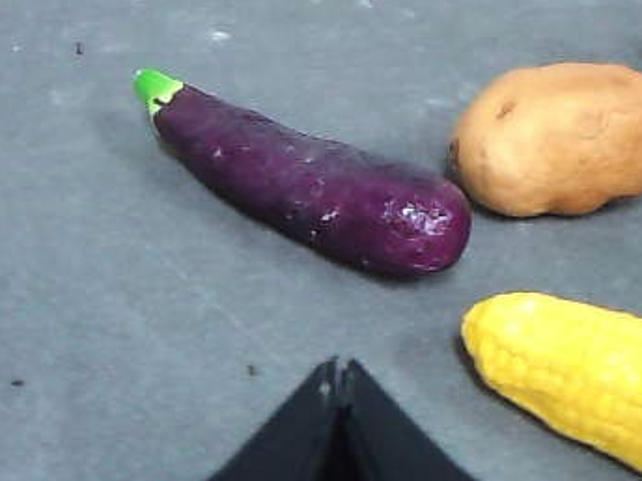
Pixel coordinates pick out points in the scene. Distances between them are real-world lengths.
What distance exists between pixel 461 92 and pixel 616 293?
15.9cm

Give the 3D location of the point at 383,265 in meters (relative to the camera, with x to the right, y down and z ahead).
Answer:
(0.022, 0.009, 0.297)

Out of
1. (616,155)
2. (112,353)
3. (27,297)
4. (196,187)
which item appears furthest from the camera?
(196,187)

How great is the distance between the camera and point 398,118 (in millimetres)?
408

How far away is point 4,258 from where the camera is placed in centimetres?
31.5

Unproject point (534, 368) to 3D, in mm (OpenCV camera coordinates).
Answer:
(61, 37, 243)

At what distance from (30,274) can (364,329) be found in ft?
0.400

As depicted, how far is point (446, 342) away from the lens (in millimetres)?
287

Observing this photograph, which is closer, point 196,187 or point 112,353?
point 112,353

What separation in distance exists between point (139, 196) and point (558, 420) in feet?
0.623

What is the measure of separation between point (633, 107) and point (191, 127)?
17.4cm

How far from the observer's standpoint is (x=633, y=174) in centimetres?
32.8

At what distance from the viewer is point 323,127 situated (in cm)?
39.9

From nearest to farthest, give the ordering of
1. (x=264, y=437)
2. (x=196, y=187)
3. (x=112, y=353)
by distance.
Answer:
(x=264, y=437)
(x=112, y=353)
(x=196, y=187)

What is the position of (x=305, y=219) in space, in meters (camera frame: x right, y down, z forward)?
(-0.006, -0.008, 0.306)

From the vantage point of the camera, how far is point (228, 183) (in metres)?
0.330

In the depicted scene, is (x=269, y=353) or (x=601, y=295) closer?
(x=269, y=353)

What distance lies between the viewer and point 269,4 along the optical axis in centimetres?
51.4

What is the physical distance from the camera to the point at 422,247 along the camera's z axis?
11.34 inches

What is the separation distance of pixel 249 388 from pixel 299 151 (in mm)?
95

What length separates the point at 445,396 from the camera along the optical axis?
0.268 meters

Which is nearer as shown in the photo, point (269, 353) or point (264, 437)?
point (264, 437)

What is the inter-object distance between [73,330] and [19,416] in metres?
0.037
